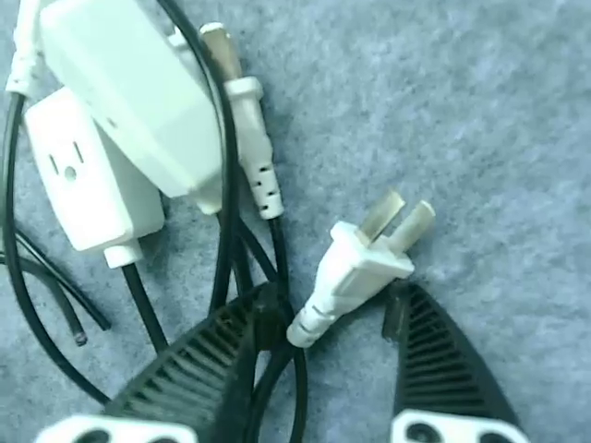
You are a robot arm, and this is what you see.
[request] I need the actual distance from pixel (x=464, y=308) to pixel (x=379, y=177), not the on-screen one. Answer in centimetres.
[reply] 4.4 cm
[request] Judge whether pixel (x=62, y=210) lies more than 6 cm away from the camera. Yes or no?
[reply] yes
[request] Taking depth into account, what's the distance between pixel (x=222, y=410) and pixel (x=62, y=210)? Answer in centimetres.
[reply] 9.0 cm
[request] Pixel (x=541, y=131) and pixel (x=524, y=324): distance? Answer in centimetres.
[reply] 5.1 cm
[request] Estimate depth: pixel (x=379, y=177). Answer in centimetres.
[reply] 11.7 cm
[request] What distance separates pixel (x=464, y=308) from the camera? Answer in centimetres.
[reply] 11.6 cm
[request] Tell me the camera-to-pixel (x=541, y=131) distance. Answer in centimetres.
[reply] 10.2 cm
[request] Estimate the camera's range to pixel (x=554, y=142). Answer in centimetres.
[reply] 10.2 cm
